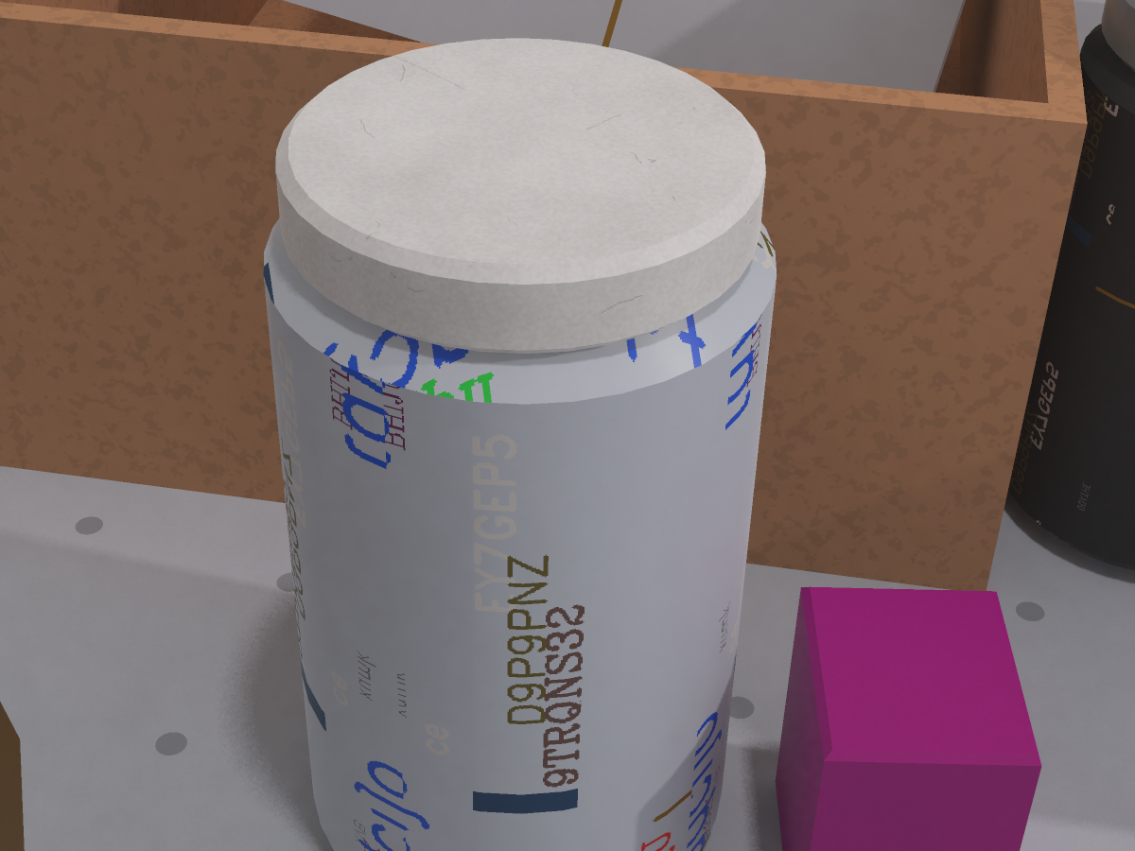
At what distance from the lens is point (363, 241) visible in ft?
0.83

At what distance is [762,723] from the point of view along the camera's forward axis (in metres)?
0.38

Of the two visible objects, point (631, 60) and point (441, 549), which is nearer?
point (441, 549)

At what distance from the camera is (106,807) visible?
360mm

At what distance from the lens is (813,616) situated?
327mm

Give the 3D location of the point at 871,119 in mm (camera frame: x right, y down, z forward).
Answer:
(58, -59, 350)

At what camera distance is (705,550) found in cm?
29.2

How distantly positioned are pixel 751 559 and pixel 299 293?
177mm

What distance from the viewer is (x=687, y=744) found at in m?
0.32

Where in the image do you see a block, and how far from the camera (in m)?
[903,725], 0.306 m

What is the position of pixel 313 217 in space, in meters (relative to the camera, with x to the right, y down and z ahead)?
(-0.036, -0.030, 0.261)

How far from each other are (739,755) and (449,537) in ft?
0.41

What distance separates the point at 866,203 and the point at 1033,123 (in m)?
0.04

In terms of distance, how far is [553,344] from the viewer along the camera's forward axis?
0.26 m

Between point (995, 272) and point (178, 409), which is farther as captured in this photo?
point (178, 409)

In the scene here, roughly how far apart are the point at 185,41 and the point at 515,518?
0.15m

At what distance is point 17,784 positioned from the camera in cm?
22.6

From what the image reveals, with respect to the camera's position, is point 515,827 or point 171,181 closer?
point 515,827
